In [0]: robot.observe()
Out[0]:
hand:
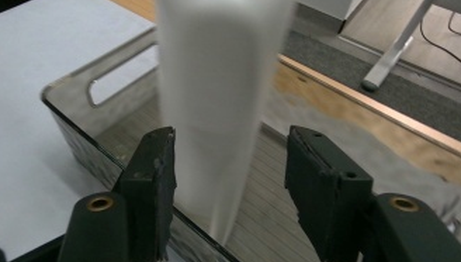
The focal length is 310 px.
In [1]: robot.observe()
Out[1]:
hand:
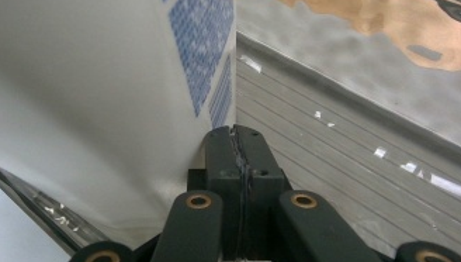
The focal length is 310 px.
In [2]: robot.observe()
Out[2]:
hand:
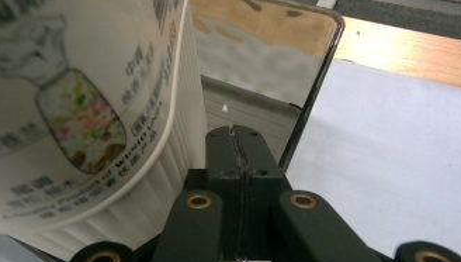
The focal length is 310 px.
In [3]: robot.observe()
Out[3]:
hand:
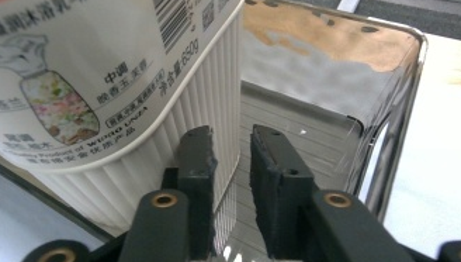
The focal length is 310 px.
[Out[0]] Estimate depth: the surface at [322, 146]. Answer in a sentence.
Looking through the camera, the surface at [322, 146] is about 9.3 centimetres away.

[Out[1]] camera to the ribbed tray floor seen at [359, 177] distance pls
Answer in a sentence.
The distance from the camera to the ribbed tray floor seen at [359, 177] is 16.9 centimetres.

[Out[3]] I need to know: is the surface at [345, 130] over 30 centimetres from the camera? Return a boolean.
false

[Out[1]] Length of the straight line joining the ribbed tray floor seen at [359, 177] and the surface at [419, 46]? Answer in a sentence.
distance from the ribbed tray floor seen at [359, 177] to the surface at [419, 46] is roughly 6.9 centimetres

